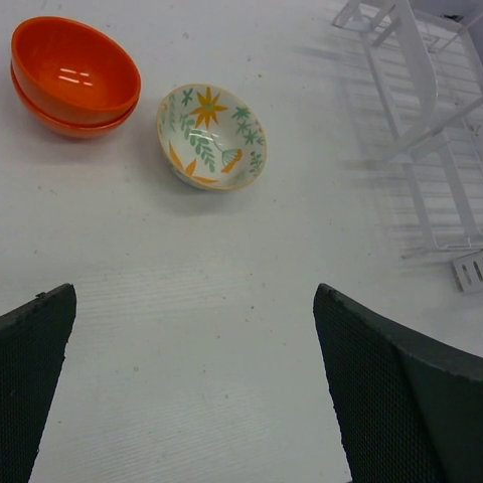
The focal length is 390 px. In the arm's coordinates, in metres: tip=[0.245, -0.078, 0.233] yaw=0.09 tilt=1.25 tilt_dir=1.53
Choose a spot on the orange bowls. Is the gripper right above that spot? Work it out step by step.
Orange bowls: at (74, 75)
Going straight down, the gripper lands at: (104, 361)
Error right in the picture ≈ -0.060 m
Error up in the picture ≈ 0.262 m
Picture right, in the arm's axes = (cos(yaw), sin(yaw)) = (cos(0.09), sin(0.09)) = (0.996, 0.090)
Picture up, in the arm's axes = (-sin(yaw), cos(yaw)) = (-0.090, 0.996)
Move = error right × picture right + error up × picture up = -0.060 × (0.996, 0.090) + 0.262 × (-0.090, 0.996) = (-0.083, 0.256) m
Goal = tip + move = (0.245, -0.078) + (-0.083, 0.256) = (0.162, 0.178) m
Distance to move = √((-0.083)² + 0.256²) = 0.269 m
Lined up (within 0.02 m)? 0.269 ≥ 0.02, so no
